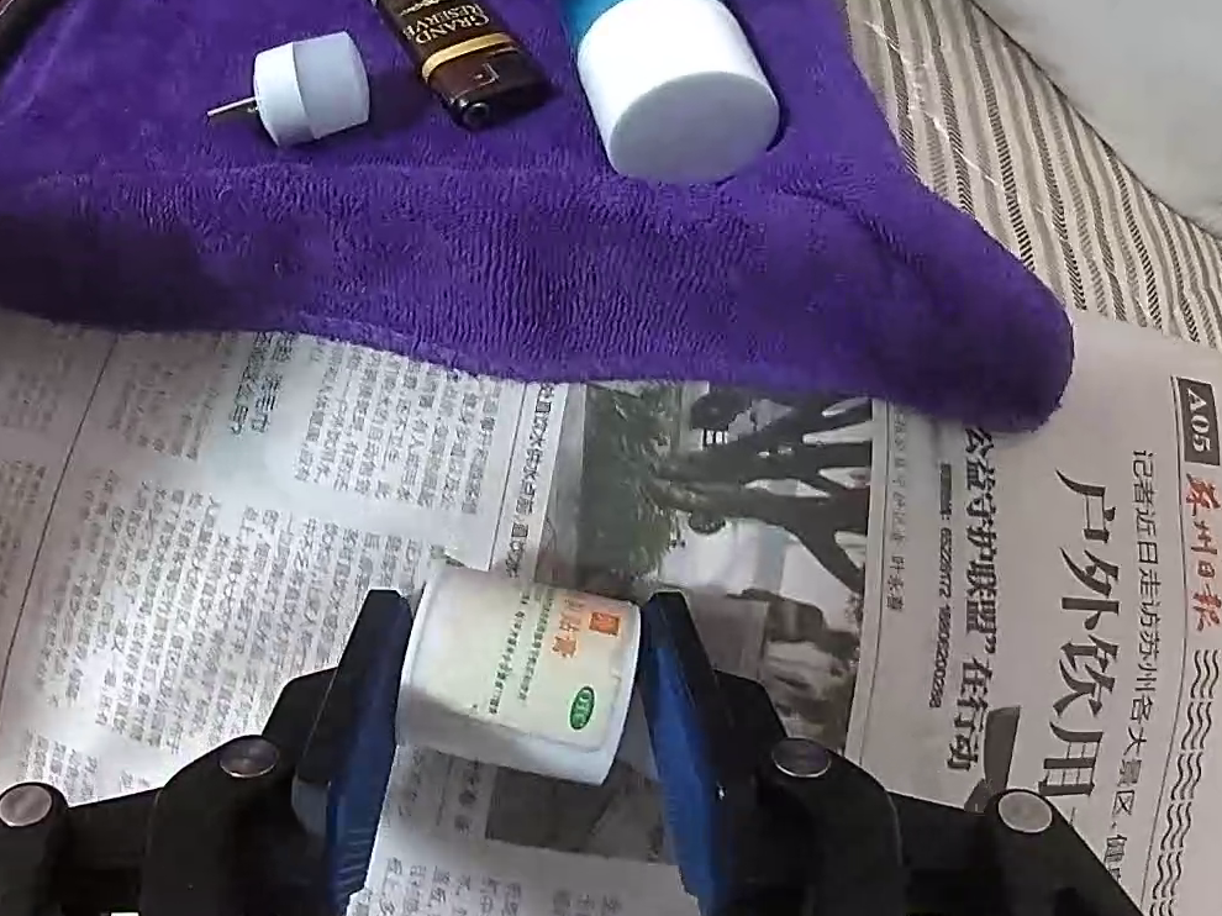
the small white bottle at (515, 675) aperture needed: 3.2 centimeters
distant one of the newspaper, the brown lighter: the brown lighter
the white USB light z distance from camera: 14.6 centimeters
nearer item, the small white bottle at (515, 675) vs the blue-and-white bottle at (651, 40): the small white bottle
